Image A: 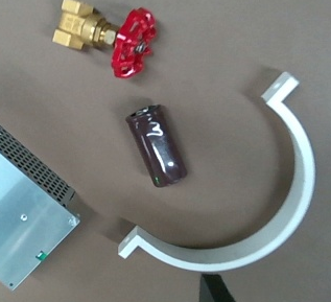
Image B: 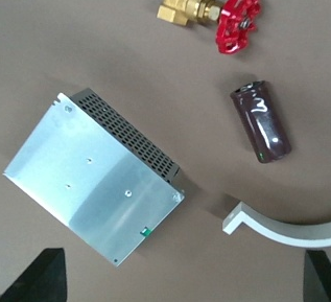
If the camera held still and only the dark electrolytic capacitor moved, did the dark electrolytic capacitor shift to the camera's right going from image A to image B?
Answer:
Yes.
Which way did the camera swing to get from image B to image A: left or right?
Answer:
Right.
